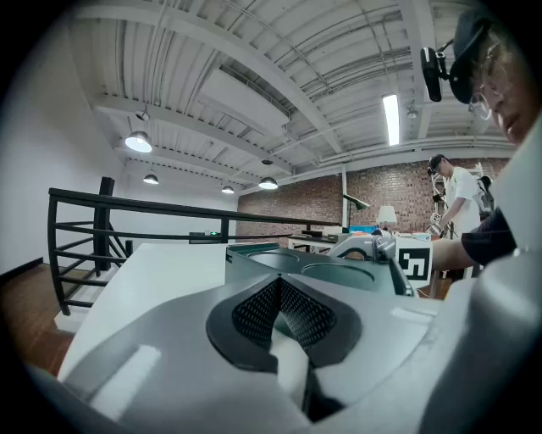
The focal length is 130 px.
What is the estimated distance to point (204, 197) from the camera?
4.649 meters

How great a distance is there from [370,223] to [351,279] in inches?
112.22

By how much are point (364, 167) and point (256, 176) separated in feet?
11.453

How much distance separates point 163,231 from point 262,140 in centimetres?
407.9

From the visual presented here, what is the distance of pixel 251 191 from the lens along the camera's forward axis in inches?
198.06

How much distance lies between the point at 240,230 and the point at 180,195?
2640mm

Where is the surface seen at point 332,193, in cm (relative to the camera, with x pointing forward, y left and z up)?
(299.6, -151.4, 56.9)

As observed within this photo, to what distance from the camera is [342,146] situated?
237.3cm

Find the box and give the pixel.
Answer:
(313, 267)

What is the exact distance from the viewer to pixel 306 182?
3.580 metres

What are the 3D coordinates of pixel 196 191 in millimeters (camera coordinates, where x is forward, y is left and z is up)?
(4461, 2879, 973)

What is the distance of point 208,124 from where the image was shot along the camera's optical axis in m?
2.068

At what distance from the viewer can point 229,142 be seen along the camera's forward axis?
7.889ft

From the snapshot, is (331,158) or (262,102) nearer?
(262,102)

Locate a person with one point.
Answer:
[457, 204]

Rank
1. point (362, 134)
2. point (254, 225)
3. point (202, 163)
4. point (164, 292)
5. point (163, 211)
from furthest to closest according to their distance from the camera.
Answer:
point (254, 225) → point (202, 163) → point (362, 134) → point (163, 211) → point (164, 292)

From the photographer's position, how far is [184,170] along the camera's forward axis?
4.021 metres

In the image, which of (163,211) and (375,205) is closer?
(163,211)

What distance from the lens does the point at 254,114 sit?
4.860 ft
